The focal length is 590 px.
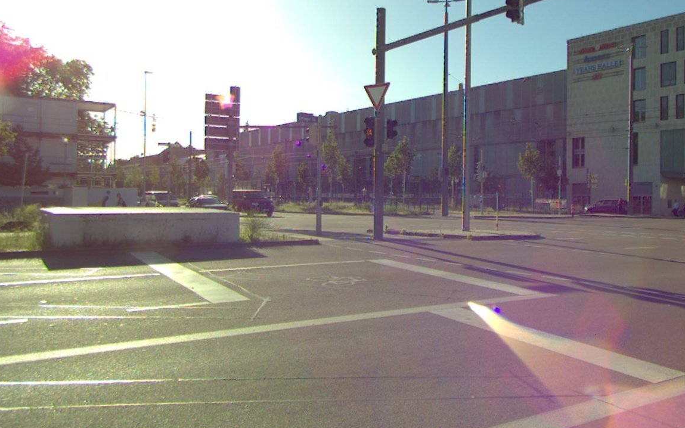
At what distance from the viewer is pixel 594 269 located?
411 inches

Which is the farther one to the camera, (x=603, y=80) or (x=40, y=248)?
(x=603, y=80)

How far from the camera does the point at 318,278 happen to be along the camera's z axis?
344 inches

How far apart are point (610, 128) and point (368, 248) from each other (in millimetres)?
64252

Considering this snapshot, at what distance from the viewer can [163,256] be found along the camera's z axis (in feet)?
36.2

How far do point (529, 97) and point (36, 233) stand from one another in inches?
2933

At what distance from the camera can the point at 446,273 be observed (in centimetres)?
950

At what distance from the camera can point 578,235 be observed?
1836cm

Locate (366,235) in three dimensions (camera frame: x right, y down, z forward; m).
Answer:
(0.63, 0.56, 15.70)

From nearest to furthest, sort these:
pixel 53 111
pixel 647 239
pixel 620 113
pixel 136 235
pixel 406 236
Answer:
1. pixel 136 235
2. pixel 406 236
3. pixel 647 239
4. pixel 53 111
5. pixel 620 113

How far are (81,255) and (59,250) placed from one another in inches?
30.9

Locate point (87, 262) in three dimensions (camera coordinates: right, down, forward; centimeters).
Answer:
(-432, 78, 1007)

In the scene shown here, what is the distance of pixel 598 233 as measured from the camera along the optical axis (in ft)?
64.1

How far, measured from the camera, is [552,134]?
2942 inches

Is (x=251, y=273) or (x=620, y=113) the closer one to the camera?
(x=251, y=273)

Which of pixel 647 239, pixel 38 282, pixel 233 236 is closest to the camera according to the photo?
pixel 38 282

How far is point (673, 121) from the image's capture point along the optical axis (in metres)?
62.3

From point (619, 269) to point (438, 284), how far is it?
4061 mm

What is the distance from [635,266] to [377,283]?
571 centimetres

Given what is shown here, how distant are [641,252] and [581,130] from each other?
63.0 m

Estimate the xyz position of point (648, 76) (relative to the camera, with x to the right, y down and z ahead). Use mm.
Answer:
(34146, -14776, 64447)

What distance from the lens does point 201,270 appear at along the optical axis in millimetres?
9488

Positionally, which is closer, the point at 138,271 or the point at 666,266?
the point at 138,271
